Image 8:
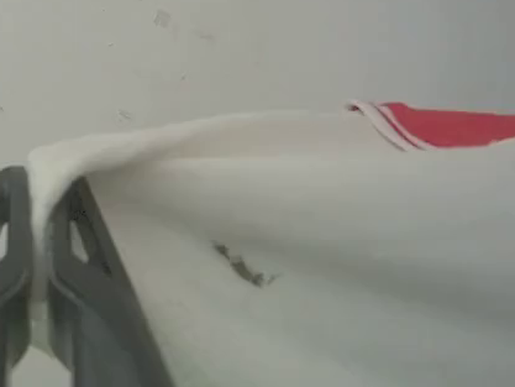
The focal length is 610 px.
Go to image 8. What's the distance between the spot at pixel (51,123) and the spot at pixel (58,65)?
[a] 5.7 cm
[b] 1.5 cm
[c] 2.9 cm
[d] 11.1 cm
[a]
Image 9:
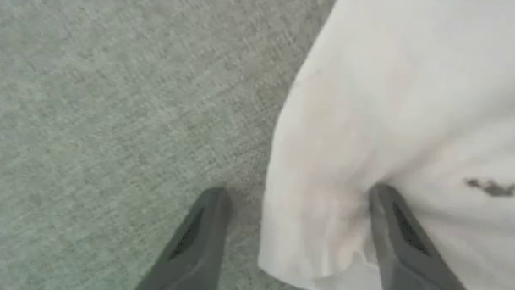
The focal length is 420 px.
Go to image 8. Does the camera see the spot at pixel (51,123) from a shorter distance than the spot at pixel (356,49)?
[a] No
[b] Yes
[b]
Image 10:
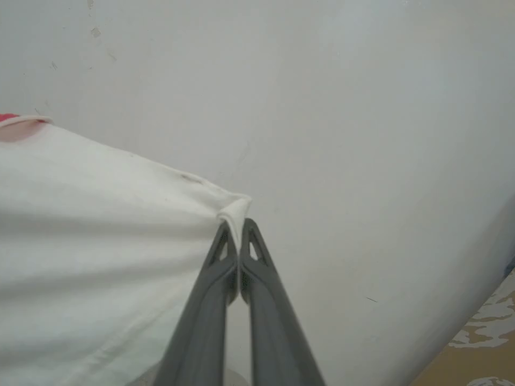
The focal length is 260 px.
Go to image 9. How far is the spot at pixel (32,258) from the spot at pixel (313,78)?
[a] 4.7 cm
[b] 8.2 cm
[b]
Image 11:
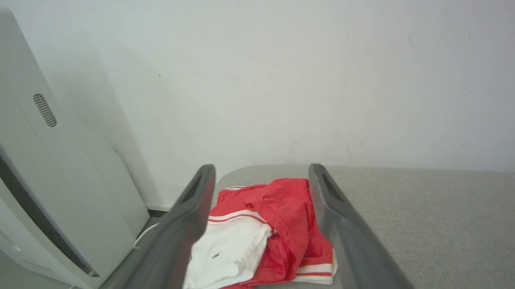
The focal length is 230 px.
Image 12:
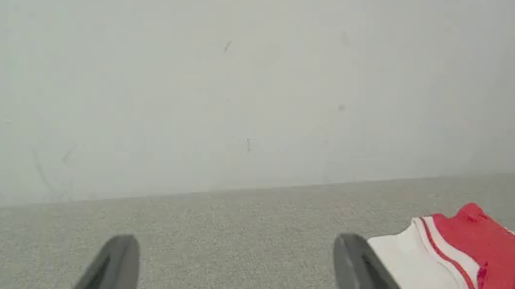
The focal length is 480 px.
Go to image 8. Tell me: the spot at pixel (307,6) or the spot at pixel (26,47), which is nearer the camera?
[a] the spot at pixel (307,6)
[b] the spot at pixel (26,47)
[b]
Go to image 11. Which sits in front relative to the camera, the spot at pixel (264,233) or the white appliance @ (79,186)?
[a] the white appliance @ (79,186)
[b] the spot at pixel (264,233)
[b]
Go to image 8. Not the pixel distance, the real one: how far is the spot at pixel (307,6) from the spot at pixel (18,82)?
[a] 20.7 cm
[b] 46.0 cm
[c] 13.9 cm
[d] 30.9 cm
[d]
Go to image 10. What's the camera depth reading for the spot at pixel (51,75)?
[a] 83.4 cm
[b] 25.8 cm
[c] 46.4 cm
[c]
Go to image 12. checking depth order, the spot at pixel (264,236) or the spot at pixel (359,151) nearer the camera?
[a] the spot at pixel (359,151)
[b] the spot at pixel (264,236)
[b]
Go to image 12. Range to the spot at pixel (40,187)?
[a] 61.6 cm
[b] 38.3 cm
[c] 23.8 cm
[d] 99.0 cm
[a]
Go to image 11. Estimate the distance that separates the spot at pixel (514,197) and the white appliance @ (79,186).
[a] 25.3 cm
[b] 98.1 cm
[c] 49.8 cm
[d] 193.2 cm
[b]
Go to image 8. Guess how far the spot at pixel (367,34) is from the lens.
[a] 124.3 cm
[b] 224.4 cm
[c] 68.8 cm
[c]
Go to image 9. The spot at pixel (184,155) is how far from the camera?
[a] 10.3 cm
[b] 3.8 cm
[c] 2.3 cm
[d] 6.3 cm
[a]
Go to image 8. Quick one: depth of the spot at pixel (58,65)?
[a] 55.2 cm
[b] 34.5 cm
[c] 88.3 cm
[a]
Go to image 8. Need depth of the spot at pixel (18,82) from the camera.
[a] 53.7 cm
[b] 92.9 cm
[a]
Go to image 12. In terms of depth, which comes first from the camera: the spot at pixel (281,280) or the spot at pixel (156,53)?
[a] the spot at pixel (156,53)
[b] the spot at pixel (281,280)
[b]
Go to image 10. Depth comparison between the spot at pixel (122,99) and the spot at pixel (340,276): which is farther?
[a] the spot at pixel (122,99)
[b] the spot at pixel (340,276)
[b]
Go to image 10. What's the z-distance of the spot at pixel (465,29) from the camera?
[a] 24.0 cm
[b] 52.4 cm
[b]
